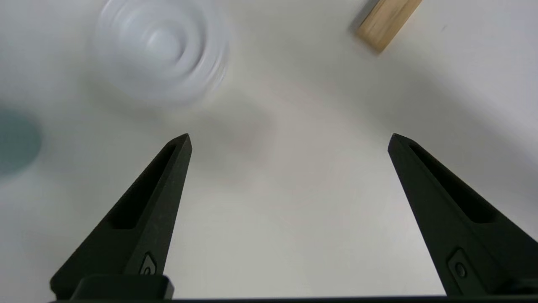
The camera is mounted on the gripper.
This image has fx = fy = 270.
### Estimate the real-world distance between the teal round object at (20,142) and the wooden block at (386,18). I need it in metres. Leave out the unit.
0.355

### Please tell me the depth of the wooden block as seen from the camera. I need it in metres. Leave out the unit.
0.235

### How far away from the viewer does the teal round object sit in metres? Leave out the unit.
0.254

